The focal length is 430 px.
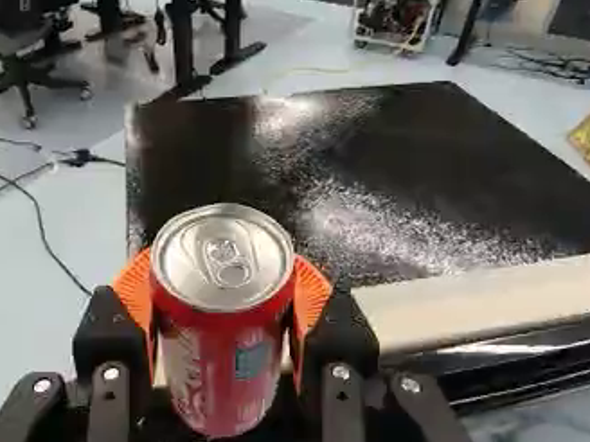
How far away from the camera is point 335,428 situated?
11.8 cm

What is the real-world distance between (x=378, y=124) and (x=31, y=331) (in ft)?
3.520

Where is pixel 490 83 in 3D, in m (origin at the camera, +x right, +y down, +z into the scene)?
(1.169, -0.847, 2.808)

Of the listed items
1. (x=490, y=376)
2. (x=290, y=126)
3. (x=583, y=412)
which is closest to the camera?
(x=490, y=376)

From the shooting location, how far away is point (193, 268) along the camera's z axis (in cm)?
15.2

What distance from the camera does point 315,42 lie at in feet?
9.986

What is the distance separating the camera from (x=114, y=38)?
9.297 ft

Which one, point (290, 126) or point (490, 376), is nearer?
point (490, 376)

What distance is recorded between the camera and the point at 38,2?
1627mm

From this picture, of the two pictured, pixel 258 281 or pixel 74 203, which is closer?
pixel 258 281

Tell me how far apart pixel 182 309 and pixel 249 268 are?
0.030 metres

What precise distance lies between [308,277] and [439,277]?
0.218m

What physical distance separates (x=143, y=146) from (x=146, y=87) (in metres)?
2.057

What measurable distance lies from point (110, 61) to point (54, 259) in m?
1.711

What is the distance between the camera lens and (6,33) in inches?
65.29

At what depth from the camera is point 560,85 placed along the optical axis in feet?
9.525

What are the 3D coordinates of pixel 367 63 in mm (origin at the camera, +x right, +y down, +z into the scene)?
(455, -1018, 2833)

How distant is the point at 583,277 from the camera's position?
38.4 cm

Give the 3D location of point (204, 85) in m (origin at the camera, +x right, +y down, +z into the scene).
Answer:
(-0.517, -0.775, 2.361)

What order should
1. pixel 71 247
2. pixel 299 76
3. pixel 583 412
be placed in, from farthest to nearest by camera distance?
1. pixel 299 76
2. pixel 71 247
3. pixel 583 412

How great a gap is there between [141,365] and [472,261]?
32.4 cm

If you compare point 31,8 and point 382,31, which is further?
point 382,31

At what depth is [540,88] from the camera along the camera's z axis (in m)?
2.808
